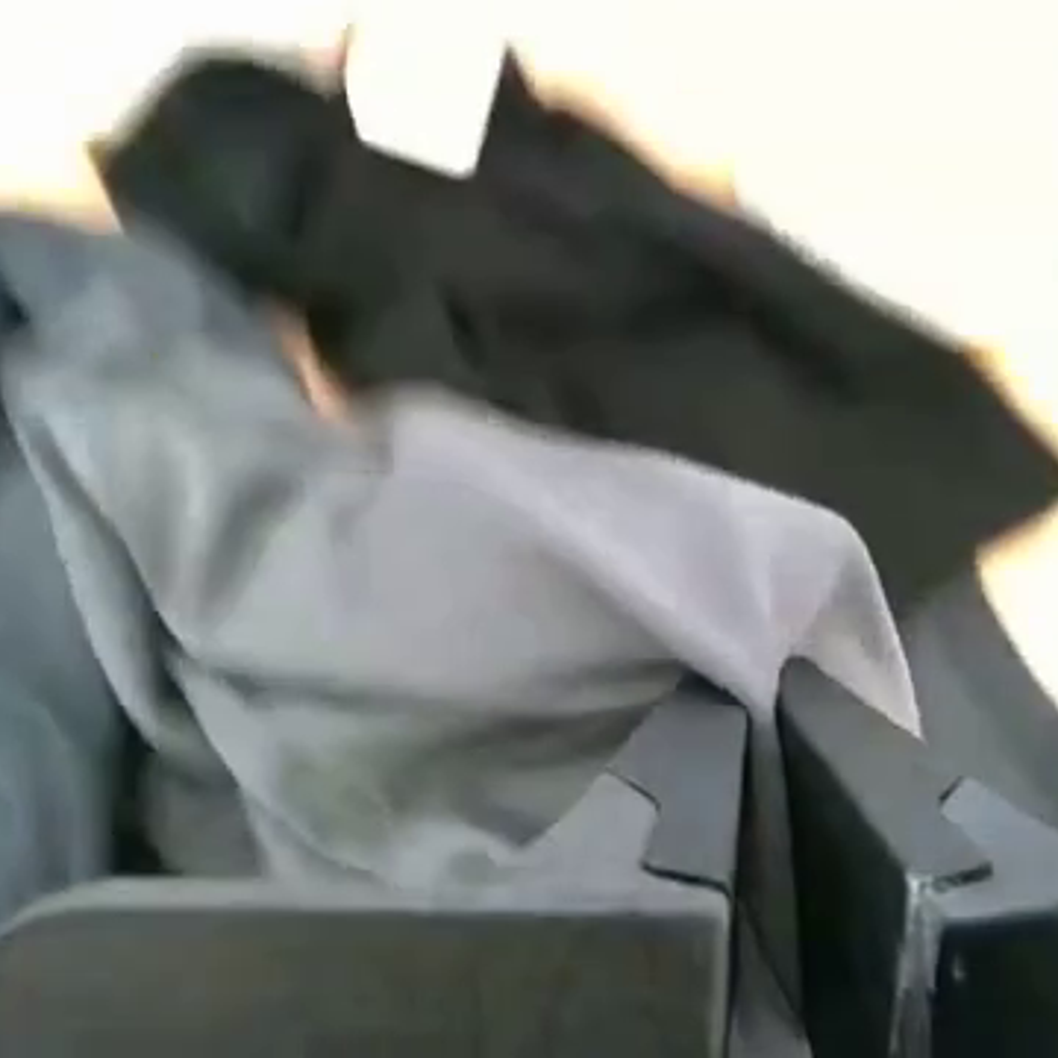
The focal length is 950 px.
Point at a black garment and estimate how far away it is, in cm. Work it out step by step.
Pixel: (542, 283)
Opposite edges: (188, 68), (963, 564)
Apparent size = sqrt((963 - 188)**2 + (564 - 68)**2) = 920 px
Physical size ~ 27.6 cm
Depth = focal length * physical size / apparent size = 950 * 27.6 / 920 = 28.5 cm
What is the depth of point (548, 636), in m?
0.117
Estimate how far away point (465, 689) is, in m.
0.123
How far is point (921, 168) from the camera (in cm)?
34.5
